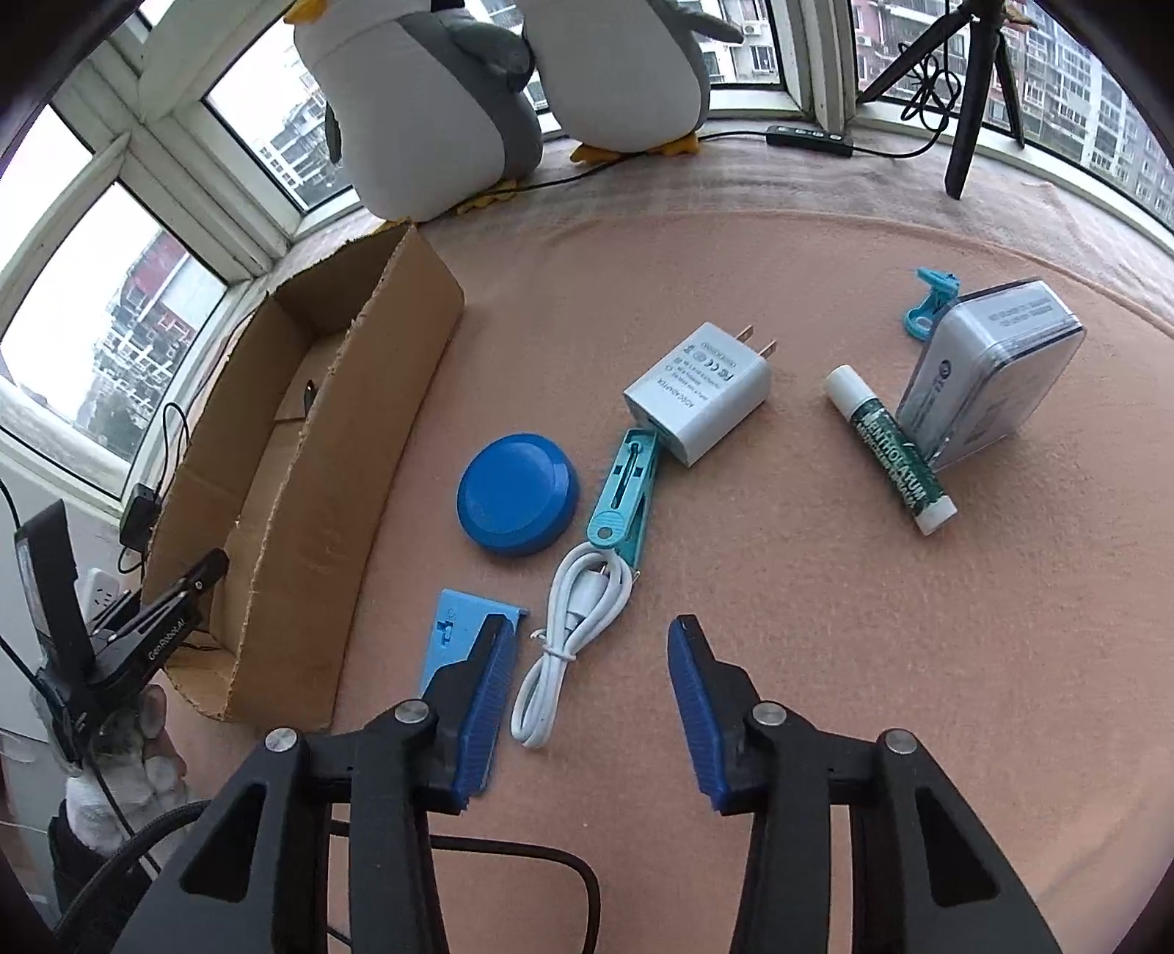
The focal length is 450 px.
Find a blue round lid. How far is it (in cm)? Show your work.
Location: (519, 488)
Edges: (473, 539), (562, 451)
Size in pixels = sqrt((562 - 473)^2 + (539 - 451)^2) = 125 px
Real size ≈ 4.9 cm
Distance = focal length * real size / size in pixels = 450 * 4.9 / 125 = 17.6 cm
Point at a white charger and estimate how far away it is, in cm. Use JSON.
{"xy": [698, 392], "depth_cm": 15.5}
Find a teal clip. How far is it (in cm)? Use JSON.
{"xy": [617, 525], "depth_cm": 14.3}
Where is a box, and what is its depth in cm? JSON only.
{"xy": [373, 326], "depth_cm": 17.7}
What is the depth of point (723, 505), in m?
0.161
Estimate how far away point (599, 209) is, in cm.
25.9
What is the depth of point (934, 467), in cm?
13.2
